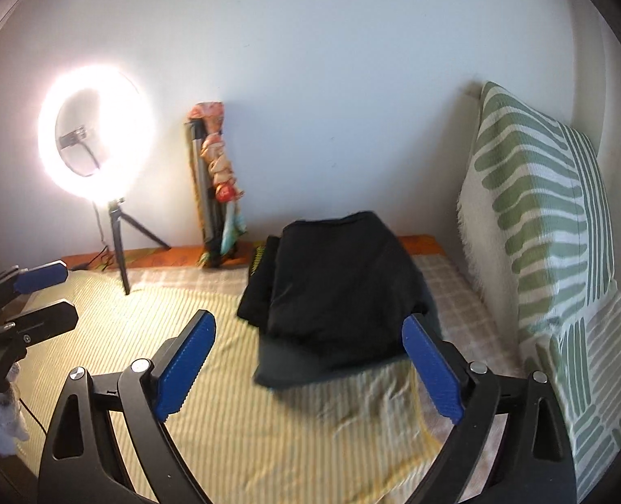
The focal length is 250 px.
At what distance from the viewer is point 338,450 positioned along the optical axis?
22.5cm

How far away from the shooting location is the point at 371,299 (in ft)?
0.870

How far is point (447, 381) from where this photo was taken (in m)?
0.065

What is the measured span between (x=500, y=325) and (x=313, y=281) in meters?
0.365

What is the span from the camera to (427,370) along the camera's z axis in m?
0.080

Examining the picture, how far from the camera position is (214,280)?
464 millimetres

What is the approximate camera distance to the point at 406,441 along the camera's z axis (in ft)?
0.745

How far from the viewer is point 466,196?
43.9cm

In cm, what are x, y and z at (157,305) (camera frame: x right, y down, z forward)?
(-28.8, 10.2, 40.6)

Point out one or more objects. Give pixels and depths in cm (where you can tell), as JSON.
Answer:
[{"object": "ring-light tripod", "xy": [120, 249]}, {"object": "bed", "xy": [265, 436], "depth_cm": 24.2}, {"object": "yellow striped woven bedsheet", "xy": [240, 428], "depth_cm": 24.8}, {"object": "green-patterned textured fabric pillow", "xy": [541, 217]}]

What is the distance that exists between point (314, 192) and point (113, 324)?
1.595 feet

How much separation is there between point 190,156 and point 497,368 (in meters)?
0.659

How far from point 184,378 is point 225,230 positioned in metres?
0.406

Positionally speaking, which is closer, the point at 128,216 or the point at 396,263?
the point at 396,263

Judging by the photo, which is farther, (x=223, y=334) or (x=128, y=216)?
(x=128, y=216)

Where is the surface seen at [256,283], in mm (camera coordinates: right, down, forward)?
(-71, 41, 324)

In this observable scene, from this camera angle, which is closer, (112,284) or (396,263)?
(396,263)

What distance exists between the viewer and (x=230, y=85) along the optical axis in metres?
0.353
